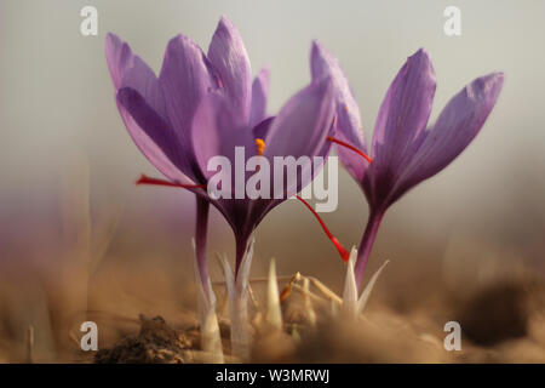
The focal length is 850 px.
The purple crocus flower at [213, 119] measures 0.06 m across.
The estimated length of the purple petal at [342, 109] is 0.04 m.
